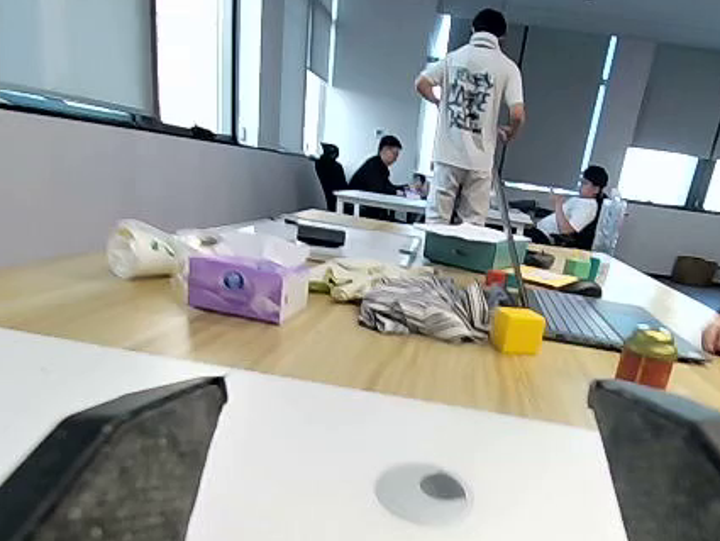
Q: Is the spot at x=625, y=358 more in the foreground than the spot at x=515, y=323? True or false?
A: true
Q: Estimate how far from the lens the tissue box at x=246, y=284 is. Roughly is fine.
A: 612 millimeters
Q: Checking: how far is the spot at x=456, y=524 from my camera right now? Roughly is fine.
A: 261 millimeters
Q: Distance from the tissue box at x=246, y=284 to the spot at x=251, y=260? Roughly is fine.
A: 32 millimeters
